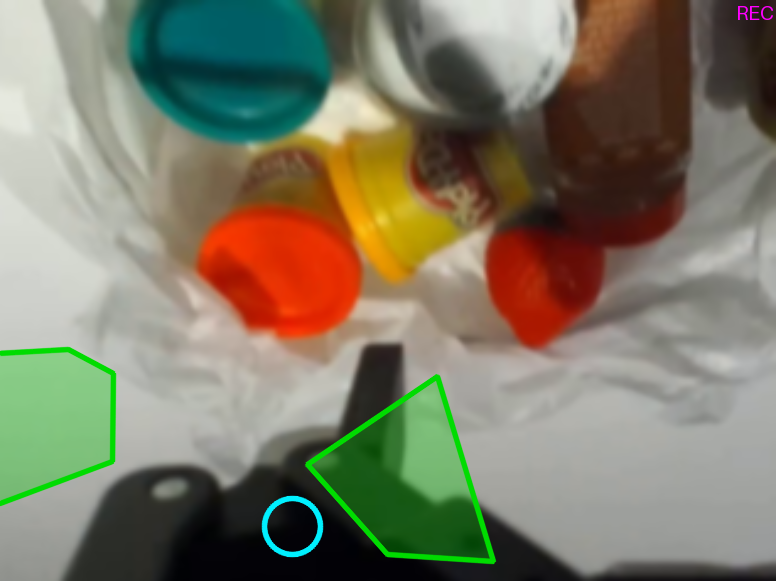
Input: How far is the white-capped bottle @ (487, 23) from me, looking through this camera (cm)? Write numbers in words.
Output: Nineteen centimetres
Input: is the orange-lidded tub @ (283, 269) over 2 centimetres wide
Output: Yes
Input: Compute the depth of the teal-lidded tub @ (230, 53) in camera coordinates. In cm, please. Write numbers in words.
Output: Twenty-two centimetres
